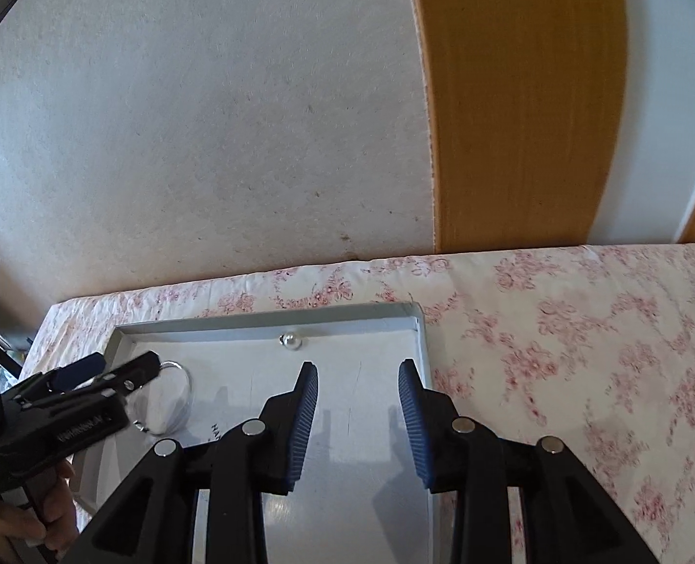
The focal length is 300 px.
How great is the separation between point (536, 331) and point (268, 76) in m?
0.262

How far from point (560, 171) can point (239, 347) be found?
0.972 feet

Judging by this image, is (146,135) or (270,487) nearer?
(270,487)

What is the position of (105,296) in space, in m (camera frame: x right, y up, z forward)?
(-0.356, -0.017, 0.336)

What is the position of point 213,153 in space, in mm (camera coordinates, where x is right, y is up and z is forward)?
(-110, 107, 215)

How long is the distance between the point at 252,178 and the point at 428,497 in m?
0.262

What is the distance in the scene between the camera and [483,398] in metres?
0.164

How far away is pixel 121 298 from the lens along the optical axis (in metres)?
0.320

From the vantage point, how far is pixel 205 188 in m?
0.241

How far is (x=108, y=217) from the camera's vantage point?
0.259 metres

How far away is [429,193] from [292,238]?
13.2cm

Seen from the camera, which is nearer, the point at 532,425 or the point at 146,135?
the point at 532,425

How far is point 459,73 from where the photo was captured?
0.147 meters

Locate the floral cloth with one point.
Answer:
(604, 367)

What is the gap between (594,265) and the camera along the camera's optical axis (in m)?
0.206

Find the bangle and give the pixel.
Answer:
[186, 382]

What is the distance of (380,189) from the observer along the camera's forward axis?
0.239m

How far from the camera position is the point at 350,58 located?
0.159m

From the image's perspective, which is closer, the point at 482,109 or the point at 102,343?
the point at 482,109
